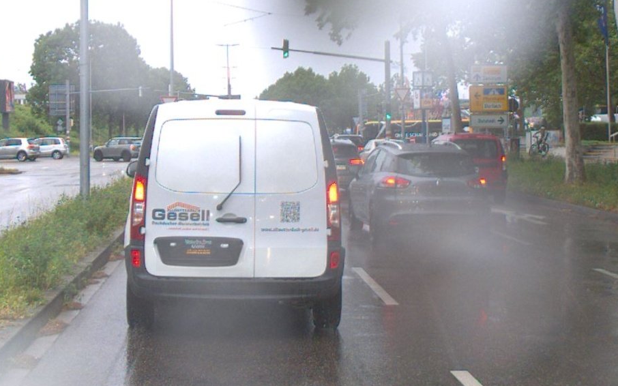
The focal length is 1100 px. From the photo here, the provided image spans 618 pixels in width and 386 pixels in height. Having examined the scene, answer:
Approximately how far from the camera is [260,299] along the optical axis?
8.27 m

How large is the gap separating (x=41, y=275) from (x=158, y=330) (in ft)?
6.20

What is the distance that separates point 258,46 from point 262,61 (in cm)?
12

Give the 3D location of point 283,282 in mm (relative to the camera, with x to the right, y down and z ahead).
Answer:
(-194, 636, 8264)

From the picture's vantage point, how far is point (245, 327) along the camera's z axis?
828 centimetres

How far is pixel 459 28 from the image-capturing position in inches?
1620

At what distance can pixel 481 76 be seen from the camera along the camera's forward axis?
41251mm

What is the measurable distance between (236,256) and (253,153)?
749 mm

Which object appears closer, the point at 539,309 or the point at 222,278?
the point at 222,278

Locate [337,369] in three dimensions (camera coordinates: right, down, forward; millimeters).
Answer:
(209, 1234, 8216)

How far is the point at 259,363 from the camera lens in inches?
324

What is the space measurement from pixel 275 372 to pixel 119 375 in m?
1.16

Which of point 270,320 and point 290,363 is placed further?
point 270,320

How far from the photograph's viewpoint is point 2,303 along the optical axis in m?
8.37

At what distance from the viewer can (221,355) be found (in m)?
8.21

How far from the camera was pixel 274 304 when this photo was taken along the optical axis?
8311 mm

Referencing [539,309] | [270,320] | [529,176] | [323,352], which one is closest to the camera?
[323,352]

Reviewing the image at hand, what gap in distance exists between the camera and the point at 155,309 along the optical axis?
8.35m

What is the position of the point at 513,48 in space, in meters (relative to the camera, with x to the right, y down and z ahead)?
(8.55, -5.78, 46.23)

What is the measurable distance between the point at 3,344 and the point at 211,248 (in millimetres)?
1752

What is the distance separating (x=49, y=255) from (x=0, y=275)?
23.1 inches

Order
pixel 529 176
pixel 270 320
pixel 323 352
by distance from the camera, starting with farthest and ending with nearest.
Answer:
pixel 529 176, pixel 270 320, pixel 323 352

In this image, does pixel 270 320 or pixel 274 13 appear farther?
pixel 270 320
